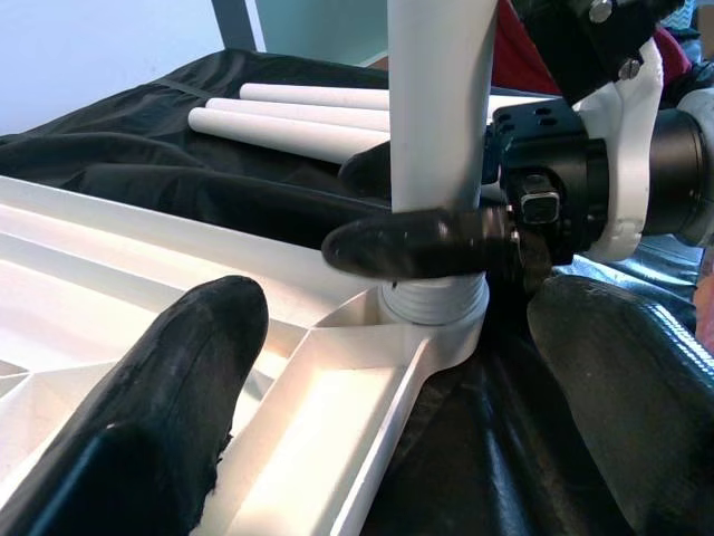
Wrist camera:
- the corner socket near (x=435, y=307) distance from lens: 205 millimeters
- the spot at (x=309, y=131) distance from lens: 372 millimeters
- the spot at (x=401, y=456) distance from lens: 188 millimeters
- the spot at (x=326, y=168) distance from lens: 373 millimeters
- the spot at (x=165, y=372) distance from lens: 63 millimeters
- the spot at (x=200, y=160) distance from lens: 385 millimeters
